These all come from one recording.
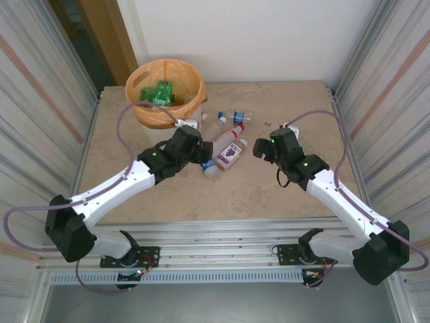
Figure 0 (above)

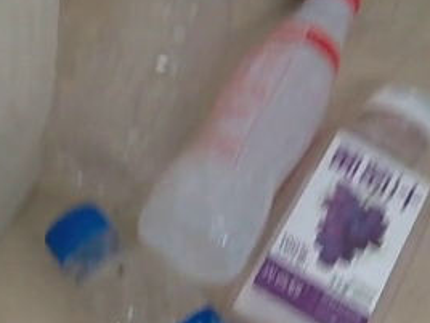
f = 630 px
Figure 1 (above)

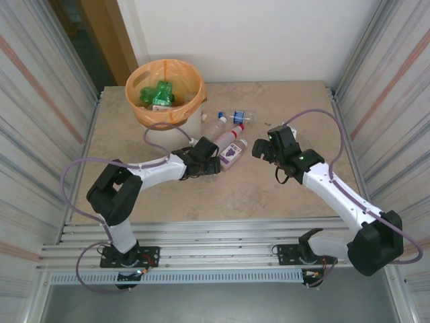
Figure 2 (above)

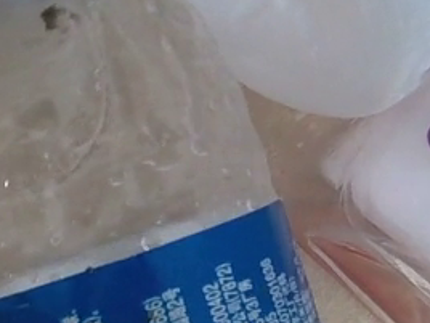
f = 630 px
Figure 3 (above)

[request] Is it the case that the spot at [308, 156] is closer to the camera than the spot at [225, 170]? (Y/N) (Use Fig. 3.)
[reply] N
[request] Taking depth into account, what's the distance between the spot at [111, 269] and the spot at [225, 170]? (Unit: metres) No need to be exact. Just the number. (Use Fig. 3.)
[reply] 0.02
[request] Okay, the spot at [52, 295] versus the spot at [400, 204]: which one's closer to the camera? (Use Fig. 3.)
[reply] spot at [52, 295]
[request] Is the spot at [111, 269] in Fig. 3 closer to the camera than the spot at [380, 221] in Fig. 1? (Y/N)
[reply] Y
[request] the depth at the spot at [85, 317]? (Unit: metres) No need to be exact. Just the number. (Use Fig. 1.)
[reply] 0.27
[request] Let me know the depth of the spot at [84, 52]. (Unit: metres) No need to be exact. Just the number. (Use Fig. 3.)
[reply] 0.09
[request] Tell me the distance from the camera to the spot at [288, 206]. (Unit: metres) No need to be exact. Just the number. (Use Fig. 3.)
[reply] 0.14
